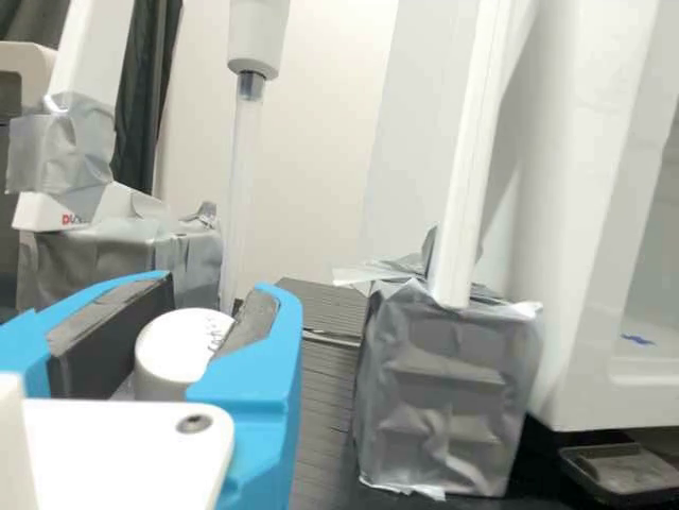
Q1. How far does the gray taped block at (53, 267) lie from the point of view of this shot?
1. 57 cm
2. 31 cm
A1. 2

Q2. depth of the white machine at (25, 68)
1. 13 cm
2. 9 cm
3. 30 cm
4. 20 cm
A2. 3

